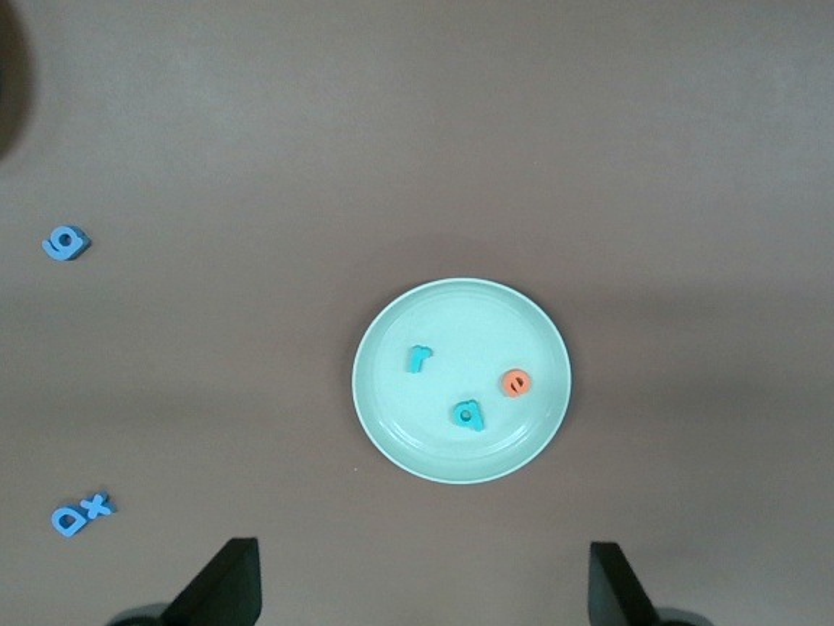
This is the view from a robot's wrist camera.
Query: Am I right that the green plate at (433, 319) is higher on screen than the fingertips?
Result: yes
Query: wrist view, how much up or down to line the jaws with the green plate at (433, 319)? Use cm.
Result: 4.7 cm up
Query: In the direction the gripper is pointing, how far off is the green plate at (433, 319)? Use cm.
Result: around 35.6 cm
